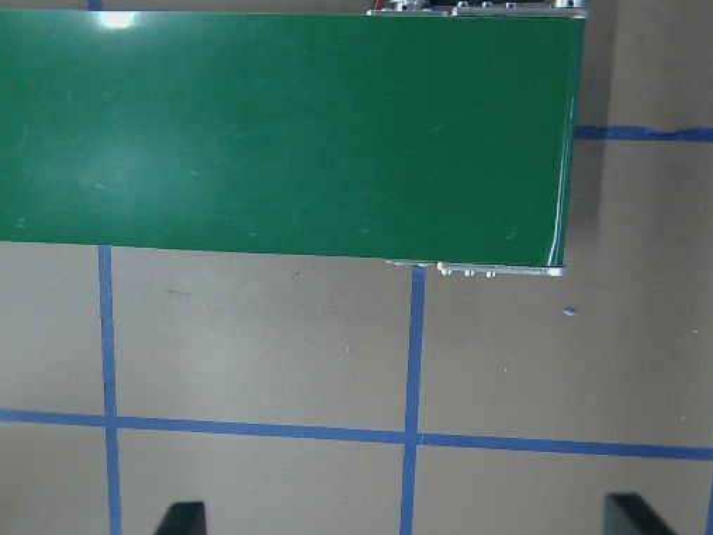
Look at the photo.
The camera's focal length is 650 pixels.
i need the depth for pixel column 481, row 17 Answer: approximately 391 mm
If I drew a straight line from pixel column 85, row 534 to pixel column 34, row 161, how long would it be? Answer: approximately 330 mm
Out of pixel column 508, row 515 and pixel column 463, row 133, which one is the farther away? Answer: pixel column 508, row 515
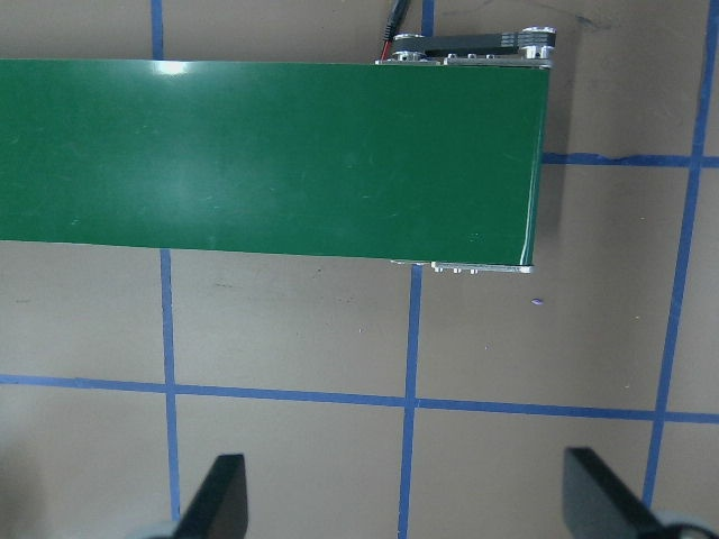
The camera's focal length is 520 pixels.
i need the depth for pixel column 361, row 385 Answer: approximately 522 mm
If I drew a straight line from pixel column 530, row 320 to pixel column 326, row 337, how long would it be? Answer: approximately 198 mm
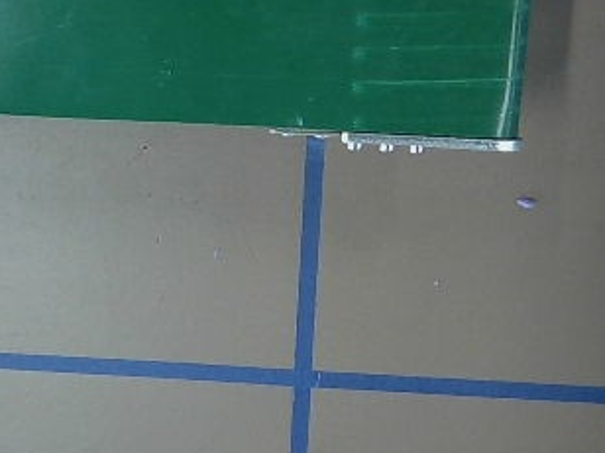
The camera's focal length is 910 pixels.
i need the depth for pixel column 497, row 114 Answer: approximately 417 mm
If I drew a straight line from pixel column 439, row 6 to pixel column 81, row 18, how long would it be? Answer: approximately 161 mm
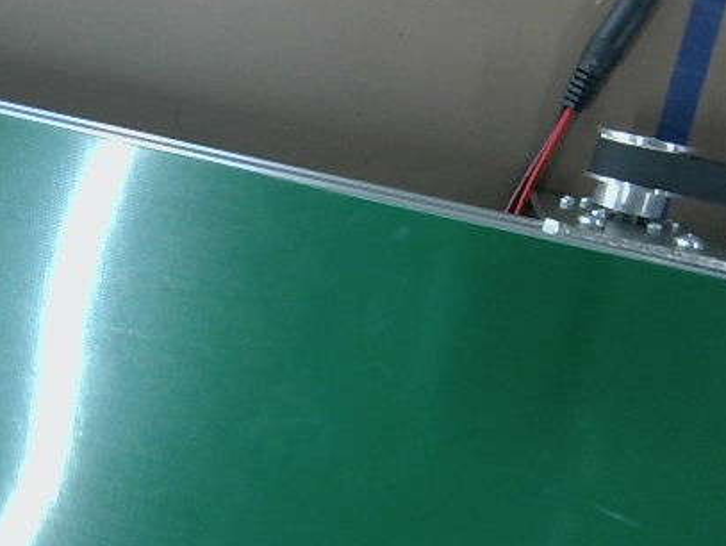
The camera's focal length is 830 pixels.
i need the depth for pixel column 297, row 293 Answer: approximately 215 mm
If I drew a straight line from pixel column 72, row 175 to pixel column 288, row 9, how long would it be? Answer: approximately 95 mm
